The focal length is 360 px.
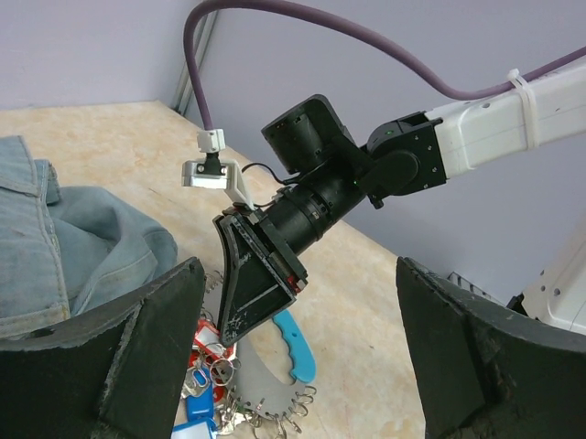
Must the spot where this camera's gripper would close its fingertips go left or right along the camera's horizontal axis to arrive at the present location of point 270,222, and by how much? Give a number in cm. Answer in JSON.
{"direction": "left", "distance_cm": 2.5}

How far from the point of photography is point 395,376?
1.455 ft

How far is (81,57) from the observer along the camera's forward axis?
1.890 ft

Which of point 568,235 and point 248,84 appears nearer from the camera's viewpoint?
point 568,235

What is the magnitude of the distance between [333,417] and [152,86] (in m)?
0.712

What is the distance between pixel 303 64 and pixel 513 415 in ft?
2.461

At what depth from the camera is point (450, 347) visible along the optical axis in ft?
0.309

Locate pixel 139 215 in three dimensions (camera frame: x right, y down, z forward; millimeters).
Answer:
(-187, -6, 421)

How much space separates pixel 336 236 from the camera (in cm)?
66.3

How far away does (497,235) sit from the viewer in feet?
2.310

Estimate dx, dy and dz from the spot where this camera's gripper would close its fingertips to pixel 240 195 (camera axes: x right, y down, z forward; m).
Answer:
(-0.051, -0.041, 0.162)

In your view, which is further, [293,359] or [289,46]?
[289,46]

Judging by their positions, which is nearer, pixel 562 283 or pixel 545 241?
pixel 562 283

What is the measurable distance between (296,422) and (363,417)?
82 mm

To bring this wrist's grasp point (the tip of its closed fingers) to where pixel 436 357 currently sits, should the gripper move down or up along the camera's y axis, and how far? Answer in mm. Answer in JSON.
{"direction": "down", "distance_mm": 21}

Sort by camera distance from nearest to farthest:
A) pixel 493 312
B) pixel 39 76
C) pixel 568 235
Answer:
pixel 493 312 → pixel 39 76 → pixel 568 235

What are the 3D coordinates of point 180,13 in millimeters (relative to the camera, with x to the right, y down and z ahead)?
(-233, -412, 705)

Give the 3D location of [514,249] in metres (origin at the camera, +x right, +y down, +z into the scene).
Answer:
(0.428, 0.058, 0.702)

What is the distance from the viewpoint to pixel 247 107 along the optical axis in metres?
0.802

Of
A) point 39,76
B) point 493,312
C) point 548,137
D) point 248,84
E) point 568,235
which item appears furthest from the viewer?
point 248,84

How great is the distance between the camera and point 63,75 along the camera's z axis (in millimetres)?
566

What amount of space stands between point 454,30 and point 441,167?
1.463ft

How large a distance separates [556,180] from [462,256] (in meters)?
0.218

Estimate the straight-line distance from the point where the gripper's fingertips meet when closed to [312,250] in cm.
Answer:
44.3

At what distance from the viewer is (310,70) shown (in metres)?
0.726

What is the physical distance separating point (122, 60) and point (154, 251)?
0.444 m

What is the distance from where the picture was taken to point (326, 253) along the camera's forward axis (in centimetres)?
60.0
